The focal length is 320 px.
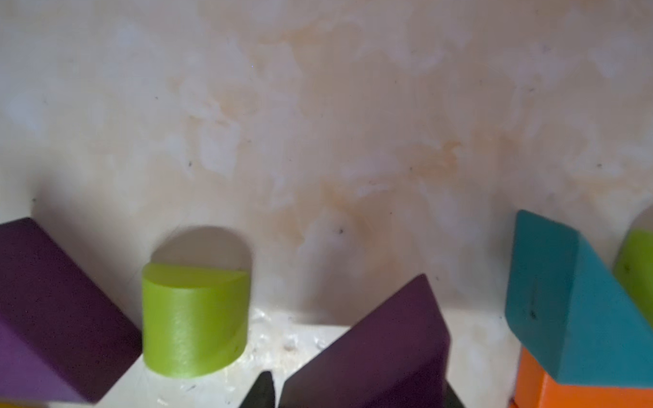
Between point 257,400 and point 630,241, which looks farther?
point 630,241

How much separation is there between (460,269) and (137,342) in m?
0.120

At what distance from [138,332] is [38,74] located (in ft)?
0.291

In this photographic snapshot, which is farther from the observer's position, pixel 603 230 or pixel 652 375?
pixel 603 230

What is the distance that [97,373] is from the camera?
104mm

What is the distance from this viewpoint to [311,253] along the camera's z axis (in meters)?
0.118

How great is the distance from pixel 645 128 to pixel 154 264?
17.8 cm

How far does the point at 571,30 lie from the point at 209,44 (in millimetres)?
120

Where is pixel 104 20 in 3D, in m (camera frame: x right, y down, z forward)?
(-0.072, -0.055, 0.107)

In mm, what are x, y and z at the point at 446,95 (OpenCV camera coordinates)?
(41, -34, 110)

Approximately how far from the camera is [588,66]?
4.25 inches

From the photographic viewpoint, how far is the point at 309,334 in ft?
0.400

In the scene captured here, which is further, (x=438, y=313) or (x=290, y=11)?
(x=290, y=11)

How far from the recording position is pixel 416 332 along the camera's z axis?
0.264 feet

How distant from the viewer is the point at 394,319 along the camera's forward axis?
0.292 feet

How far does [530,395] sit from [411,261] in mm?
62

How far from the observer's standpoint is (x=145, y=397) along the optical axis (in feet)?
0.416

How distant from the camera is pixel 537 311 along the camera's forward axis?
102 mm

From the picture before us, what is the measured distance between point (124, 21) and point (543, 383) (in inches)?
7.06

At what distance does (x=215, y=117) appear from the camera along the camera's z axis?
0.365 ft

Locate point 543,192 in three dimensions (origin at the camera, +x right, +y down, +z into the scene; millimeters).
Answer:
(77, -4, 114)
